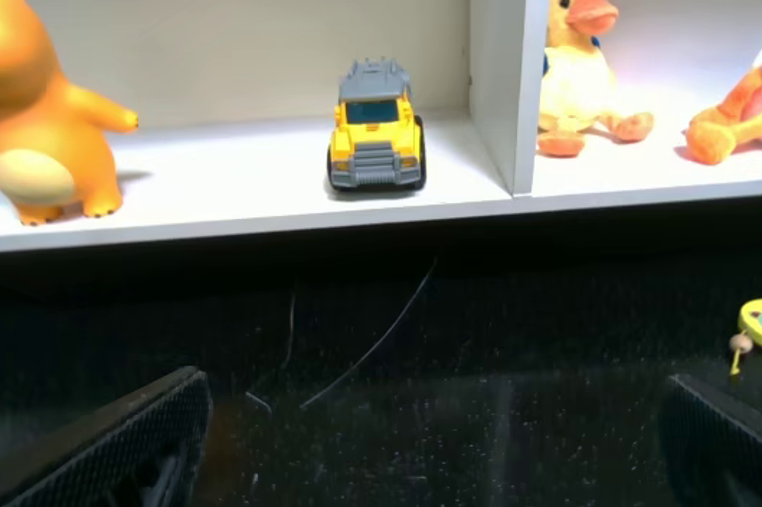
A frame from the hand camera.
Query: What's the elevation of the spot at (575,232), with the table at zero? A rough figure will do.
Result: 0 inches
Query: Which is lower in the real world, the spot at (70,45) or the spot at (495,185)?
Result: the spot at (495,185)
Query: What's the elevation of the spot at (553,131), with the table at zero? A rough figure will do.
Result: 5 inches
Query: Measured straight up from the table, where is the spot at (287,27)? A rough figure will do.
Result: 7 inches
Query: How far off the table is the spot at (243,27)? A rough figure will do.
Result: 7 inches
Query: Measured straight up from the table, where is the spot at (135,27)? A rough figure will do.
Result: 8 inches
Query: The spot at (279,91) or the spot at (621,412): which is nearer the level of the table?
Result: the spot at (621,412)
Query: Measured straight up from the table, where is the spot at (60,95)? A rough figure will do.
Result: 7 inches
